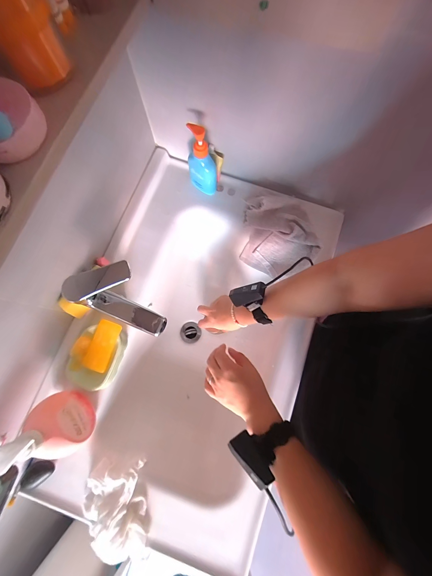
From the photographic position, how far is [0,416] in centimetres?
42.7

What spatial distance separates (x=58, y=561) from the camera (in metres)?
0.642

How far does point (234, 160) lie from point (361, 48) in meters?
0.315

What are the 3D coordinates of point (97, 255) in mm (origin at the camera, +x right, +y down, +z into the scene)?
(-259, -71, 533)

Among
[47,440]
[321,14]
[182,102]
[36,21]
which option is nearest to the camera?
[36,21]

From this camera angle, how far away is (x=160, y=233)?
660 mm

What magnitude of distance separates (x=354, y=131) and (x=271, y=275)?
35.0cm

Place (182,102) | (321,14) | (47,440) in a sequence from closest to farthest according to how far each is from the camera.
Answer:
1. (321,14)
2. (47,440)
3. (182,102)

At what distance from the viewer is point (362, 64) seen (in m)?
0.326

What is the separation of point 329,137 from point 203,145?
245 millimetres

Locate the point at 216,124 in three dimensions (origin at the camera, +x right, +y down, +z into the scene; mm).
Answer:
(2, -343, 514)

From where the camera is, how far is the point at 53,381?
50.7cm

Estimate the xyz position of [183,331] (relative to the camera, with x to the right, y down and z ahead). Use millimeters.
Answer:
(-92, 123, 695)

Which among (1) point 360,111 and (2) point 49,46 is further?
(1) point 360,111

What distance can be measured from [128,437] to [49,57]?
632 mm

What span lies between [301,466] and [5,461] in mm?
380

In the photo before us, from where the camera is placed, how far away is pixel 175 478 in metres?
0.508

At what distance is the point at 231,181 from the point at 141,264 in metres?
0.325

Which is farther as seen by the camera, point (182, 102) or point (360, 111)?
point (182, 102)

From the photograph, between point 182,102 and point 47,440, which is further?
point 182,102

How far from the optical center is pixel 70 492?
0.483m

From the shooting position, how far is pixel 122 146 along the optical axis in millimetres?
565

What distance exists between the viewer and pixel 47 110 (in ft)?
0.866
